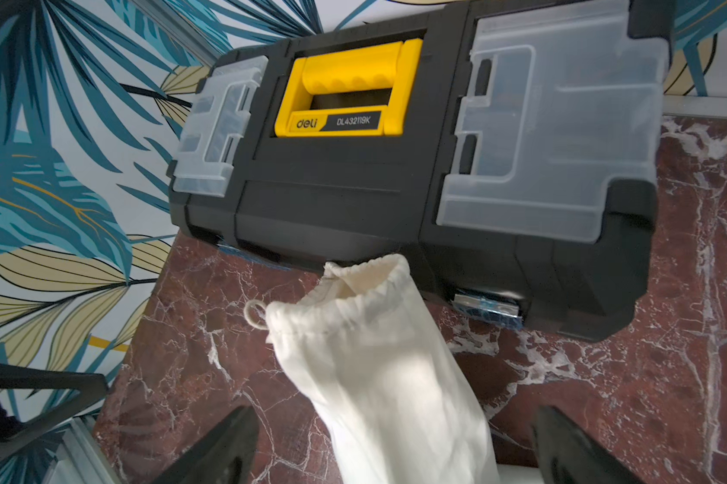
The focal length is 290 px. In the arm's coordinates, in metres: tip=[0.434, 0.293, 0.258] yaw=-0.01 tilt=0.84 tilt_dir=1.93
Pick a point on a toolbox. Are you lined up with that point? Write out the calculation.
Toolbox: at (412, 179)
Where the gripper would land if lowered straight down: (436, 398)
Offset right in the image ~ -0.011 m
Offset up in the image ~ 0.116 m
Image right, in the arm's axes = (cos(yaw), sin(yaw)) = (cos(-0.01), sin(-0.01)) = (1.000, -0.010)
Image up, in the arm's axes = (-sin(yaw), cos(yaw)) = (0.010, 1.000)
Move = offset right * image right + offset up * image up = -0.011 * (1.000, -0.010) + 0.116 * (0.010, 1.000) = (-0.010, 0.116) m
New position = tip + move = (0.434, 0.293) + (-0.010, 0.116) = (0.424, 0.409) m
Distance to move = sqrt((-0.010)**2 + 0.116**2) = 0.116 m
Lined up (within 0.02 m)? 0.116 >= 0.02, so no
